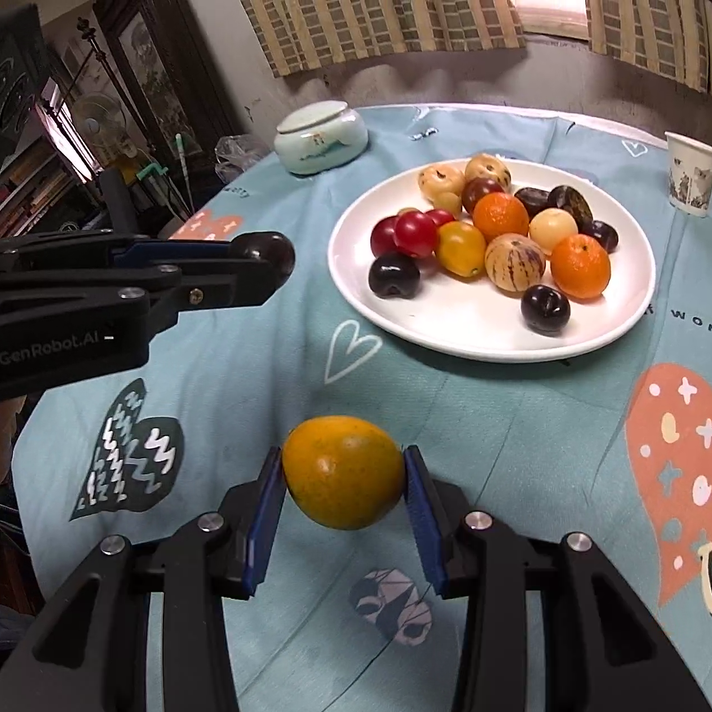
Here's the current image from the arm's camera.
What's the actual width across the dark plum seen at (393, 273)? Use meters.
about 0.035 meters
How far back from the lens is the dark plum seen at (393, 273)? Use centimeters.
about 22.3 centimeters
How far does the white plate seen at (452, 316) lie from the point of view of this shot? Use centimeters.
about 21.9 centimeters
